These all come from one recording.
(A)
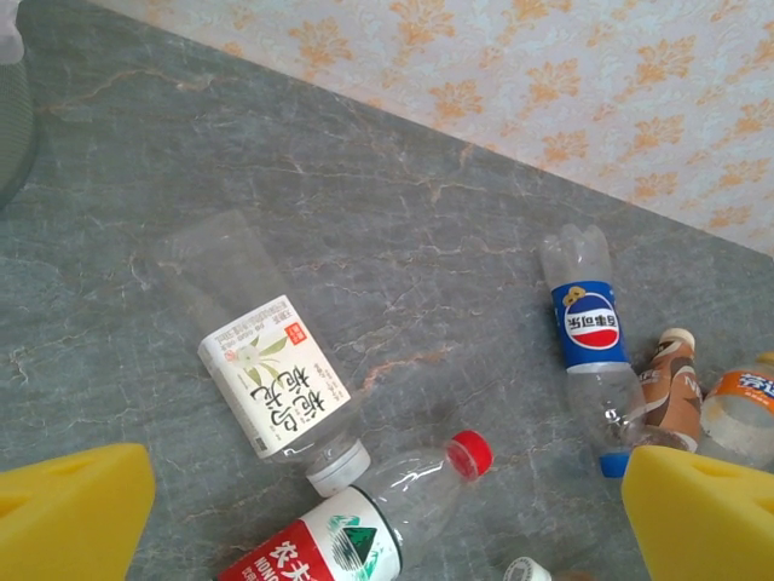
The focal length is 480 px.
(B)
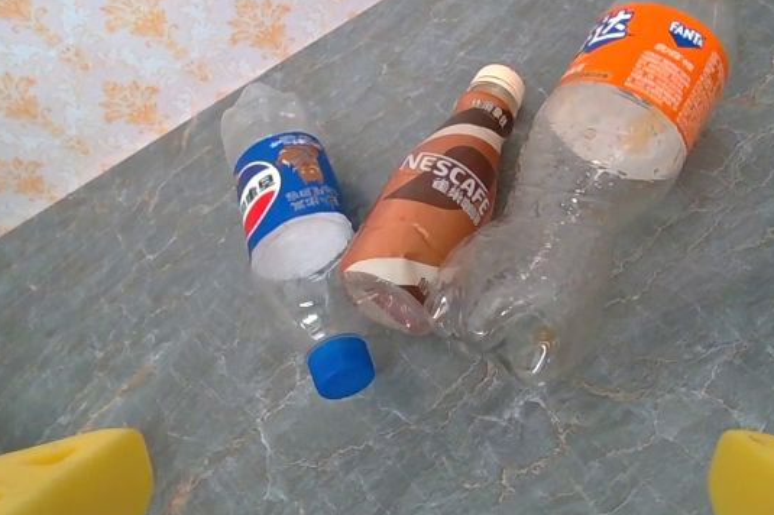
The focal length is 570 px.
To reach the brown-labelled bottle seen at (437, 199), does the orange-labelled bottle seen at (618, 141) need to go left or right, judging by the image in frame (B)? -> left
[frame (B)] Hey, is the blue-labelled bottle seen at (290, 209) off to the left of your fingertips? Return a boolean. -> true
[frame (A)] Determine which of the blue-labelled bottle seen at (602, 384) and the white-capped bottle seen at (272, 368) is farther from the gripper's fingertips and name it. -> the blue-labelled bottle
